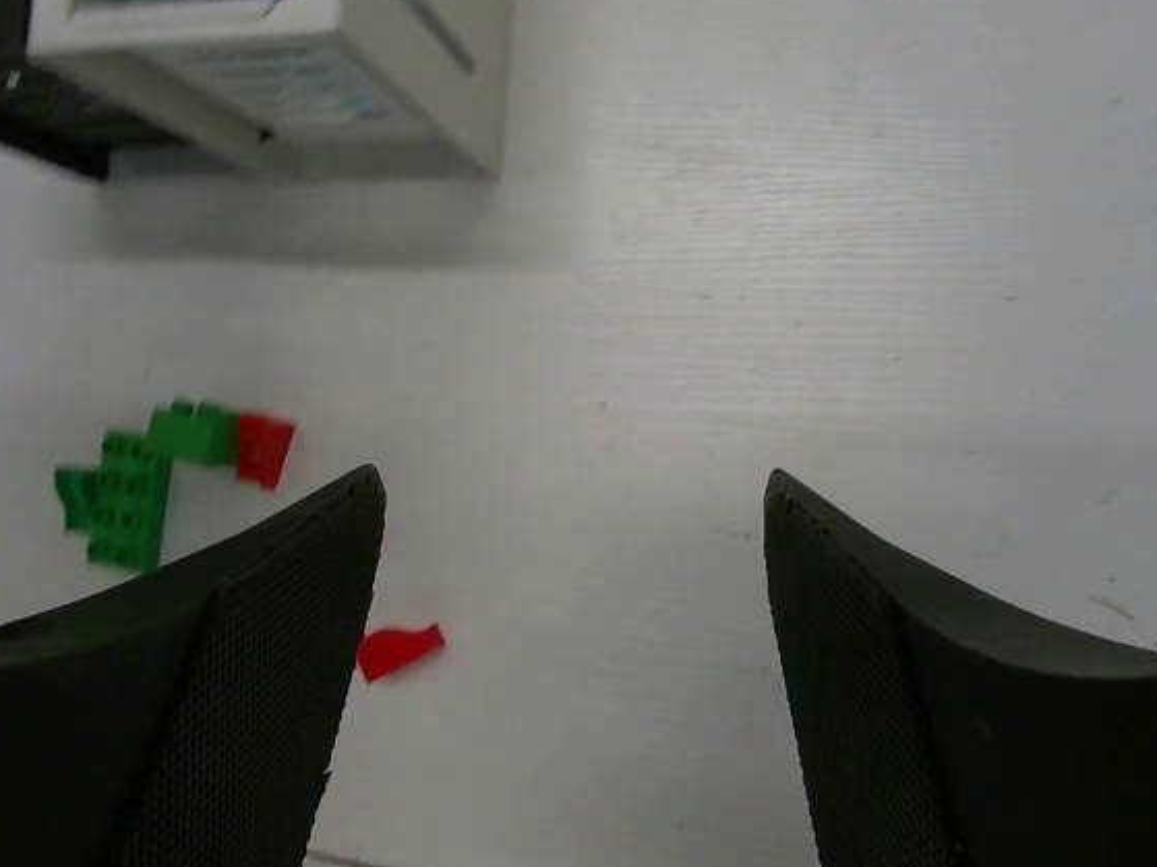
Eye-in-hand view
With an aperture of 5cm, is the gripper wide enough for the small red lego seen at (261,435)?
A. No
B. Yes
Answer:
B
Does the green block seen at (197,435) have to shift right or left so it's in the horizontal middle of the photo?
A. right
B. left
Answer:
A
